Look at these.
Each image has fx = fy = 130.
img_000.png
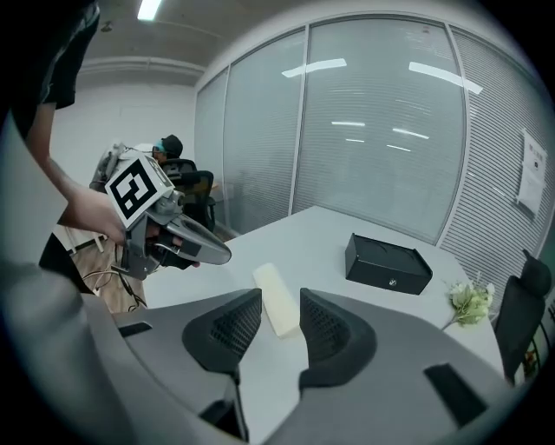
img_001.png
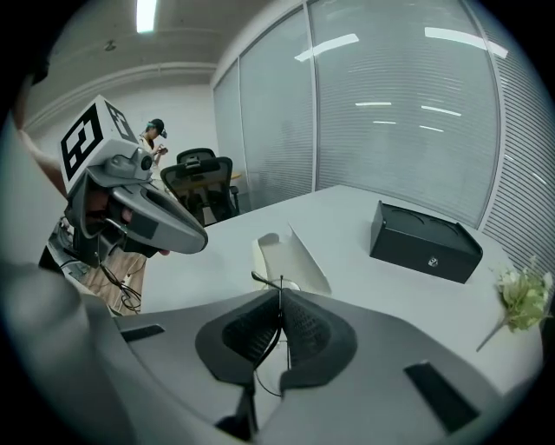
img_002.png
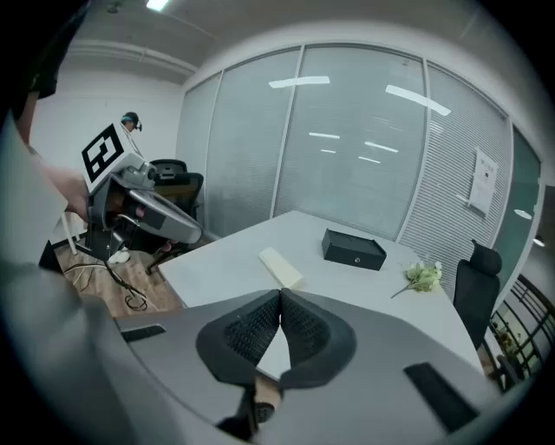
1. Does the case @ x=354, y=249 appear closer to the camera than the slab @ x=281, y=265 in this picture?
no
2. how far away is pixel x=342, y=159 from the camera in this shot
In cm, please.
92.5
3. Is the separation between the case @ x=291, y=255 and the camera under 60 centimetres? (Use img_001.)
yes
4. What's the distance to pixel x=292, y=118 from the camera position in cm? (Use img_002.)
100.3
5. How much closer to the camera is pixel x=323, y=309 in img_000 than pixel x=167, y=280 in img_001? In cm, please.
12.7
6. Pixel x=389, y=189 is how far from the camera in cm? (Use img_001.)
63.7
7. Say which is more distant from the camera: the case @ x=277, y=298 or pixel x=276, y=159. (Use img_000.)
pixel x=276, y=159
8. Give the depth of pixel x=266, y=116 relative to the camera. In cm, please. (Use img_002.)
109.3
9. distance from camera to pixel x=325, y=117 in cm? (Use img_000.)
76.6
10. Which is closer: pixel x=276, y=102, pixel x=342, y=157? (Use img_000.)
pixel x=342, y=157
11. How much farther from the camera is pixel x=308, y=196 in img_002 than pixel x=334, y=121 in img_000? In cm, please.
37.3
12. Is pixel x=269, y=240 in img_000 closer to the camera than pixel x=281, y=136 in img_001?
yes
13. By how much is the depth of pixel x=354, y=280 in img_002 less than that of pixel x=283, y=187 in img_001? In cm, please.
97.1
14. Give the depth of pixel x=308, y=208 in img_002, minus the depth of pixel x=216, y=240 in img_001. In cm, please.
81.5
